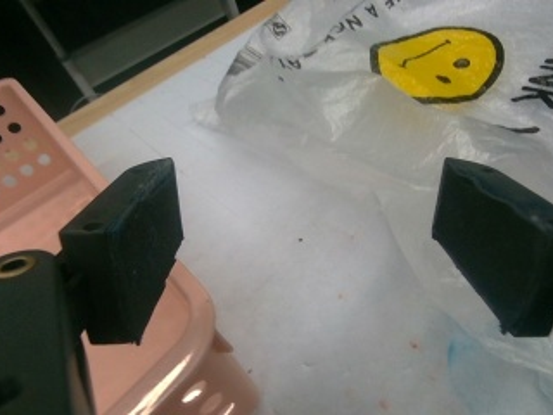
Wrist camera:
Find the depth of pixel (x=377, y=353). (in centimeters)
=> Approximately 16.8 cm
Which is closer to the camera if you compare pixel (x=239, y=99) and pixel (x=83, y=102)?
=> Pixel (x=239, y=99)
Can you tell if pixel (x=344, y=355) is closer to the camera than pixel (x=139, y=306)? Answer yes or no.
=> No
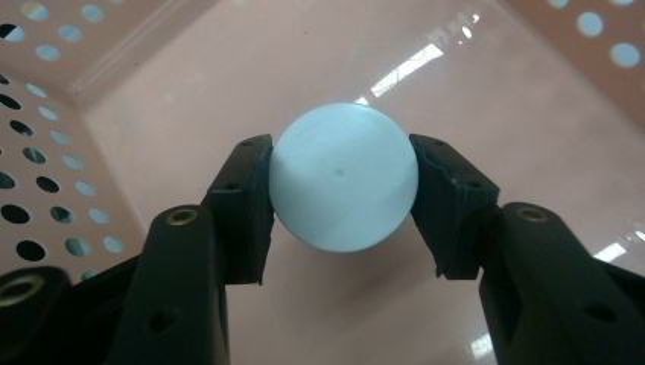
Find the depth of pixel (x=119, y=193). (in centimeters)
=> Approximately 16.3 cm
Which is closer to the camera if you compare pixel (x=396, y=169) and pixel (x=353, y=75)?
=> Pixel (x=396, y=169)
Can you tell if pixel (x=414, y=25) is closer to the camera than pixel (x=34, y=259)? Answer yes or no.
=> No
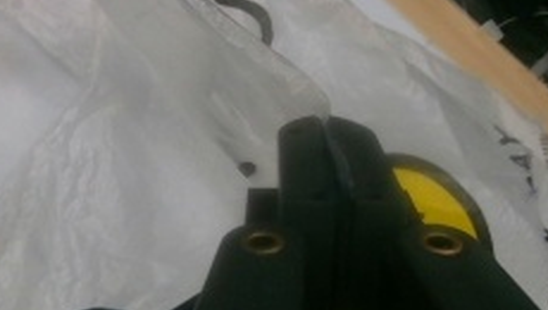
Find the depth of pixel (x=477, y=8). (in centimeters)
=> Approximately 171.3 cm
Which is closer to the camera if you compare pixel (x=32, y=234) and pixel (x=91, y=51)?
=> Pixel (x=32, y=234)
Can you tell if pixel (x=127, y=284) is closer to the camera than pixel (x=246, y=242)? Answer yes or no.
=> No
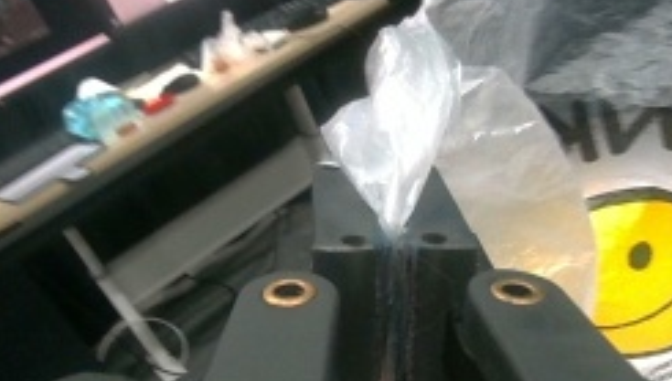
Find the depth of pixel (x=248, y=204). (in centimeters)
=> Approximately 182.4 cm
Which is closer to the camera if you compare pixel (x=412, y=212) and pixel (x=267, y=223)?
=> Pixel (x=412, y=212)
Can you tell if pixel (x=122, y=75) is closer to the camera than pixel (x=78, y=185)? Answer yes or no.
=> No
